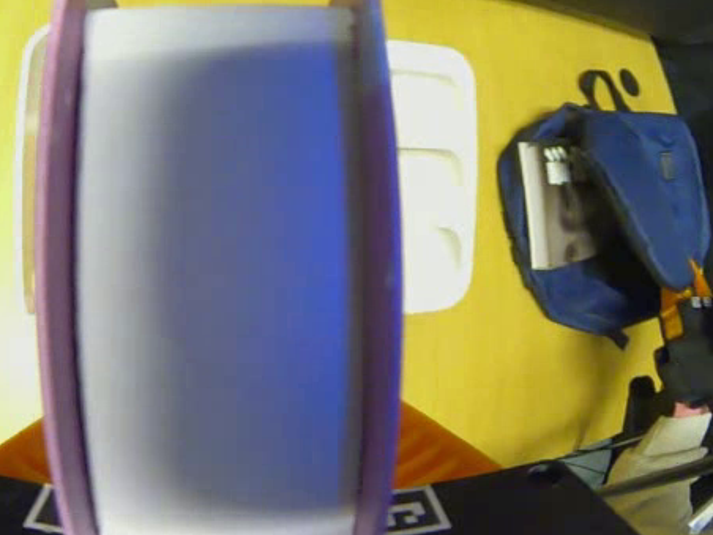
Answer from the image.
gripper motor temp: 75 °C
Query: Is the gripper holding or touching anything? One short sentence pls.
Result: It looks like there's a large pale panel with pinkish-purple edges right at the gripper, but I can't see whether it's actually gripped.
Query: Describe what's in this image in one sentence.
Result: A large white and blue panel-like object with pinkish-purple edges fills the left foreground, in front of a white tray on a yellow surface with an open blue backpack to the right.
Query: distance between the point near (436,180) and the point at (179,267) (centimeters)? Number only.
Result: 33.8
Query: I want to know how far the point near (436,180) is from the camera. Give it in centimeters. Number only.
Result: 39.6
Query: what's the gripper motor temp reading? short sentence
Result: The gripper motor temp reads 75 °C.
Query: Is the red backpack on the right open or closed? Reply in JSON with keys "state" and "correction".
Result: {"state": "open", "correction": "the backpack is blue, not red"}
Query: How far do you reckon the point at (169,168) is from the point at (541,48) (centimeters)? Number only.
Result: 74.8
